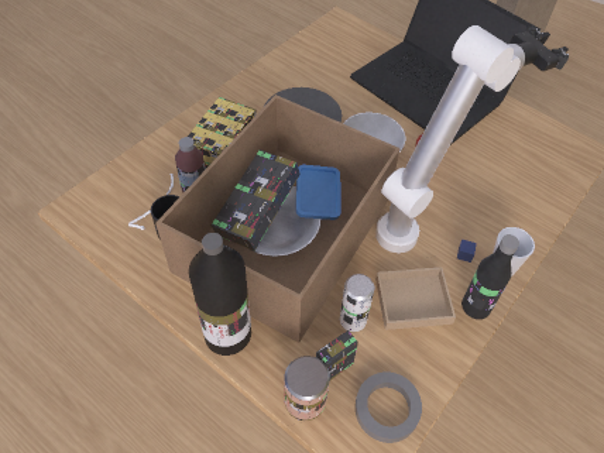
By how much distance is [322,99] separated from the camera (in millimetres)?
1495

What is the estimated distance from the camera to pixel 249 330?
109.7 cm

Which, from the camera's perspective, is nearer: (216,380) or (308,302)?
(308,302)

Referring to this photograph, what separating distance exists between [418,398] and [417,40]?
3.318ft

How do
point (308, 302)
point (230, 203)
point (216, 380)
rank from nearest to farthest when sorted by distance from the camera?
point (308, 302) → point (230, 203) → point (216, 380)

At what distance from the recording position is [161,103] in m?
2.414

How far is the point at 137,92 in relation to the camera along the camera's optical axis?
244.8 centimetres

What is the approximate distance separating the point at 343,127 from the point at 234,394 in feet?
2.944

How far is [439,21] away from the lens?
1.549m

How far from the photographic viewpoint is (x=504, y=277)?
1.039m

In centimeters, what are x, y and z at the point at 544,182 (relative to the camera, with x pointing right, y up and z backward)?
(57.5, 10.3, -136.7)

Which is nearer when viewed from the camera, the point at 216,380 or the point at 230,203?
the point at 230,203

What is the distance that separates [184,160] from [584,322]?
4.596 feet

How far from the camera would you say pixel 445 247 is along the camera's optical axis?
125.6 cm

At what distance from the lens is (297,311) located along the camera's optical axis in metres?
1.029

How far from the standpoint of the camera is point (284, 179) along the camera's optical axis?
3.937ft

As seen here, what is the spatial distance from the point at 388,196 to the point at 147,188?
1.792 ft

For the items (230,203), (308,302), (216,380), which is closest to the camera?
(308,302)

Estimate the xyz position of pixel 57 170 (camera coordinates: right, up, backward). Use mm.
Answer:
(-891, 208, -2199)

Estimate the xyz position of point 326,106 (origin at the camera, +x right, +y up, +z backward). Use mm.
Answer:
(63, 305, -1484)

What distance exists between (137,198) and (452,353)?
73.8 centimetres

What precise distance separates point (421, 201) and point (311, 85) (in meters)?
0.574
